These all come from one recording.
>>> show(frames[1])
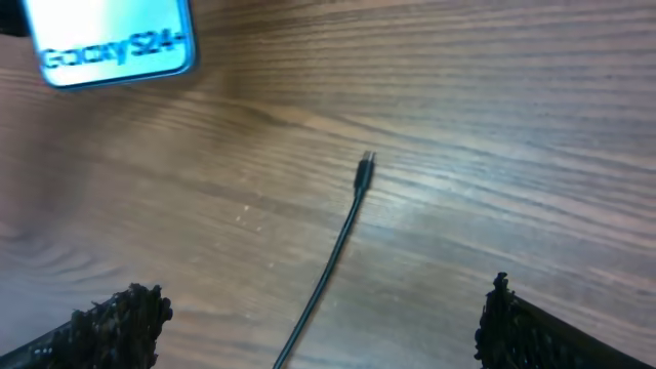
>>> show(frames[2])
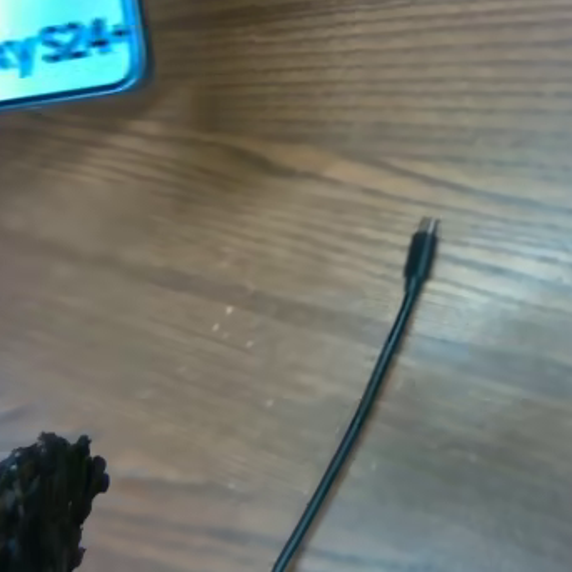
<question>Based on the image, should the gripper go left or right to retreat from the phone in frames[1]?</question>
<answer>right</answer>
